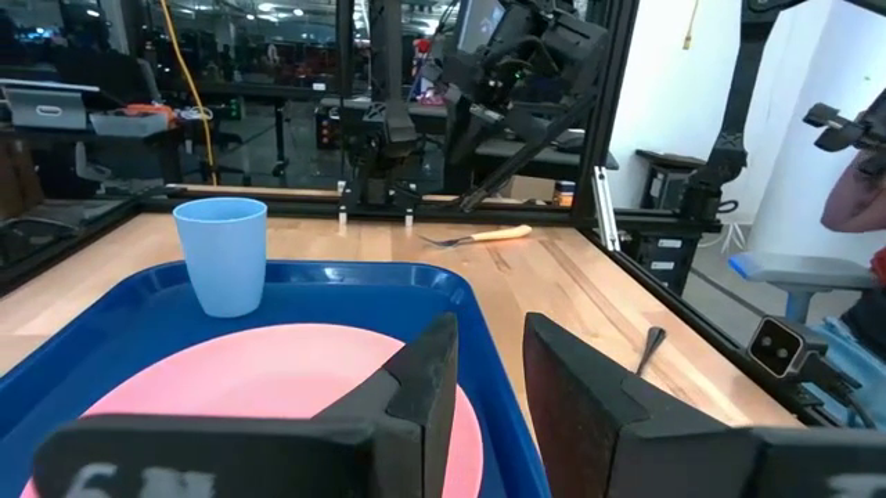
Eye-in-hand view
Looking at the image, how far left or right of the fingertips is the cup? In centimetres, please. left: 21.6
40 cm forward along the gripper axis — would that still leave it short of the cup? no
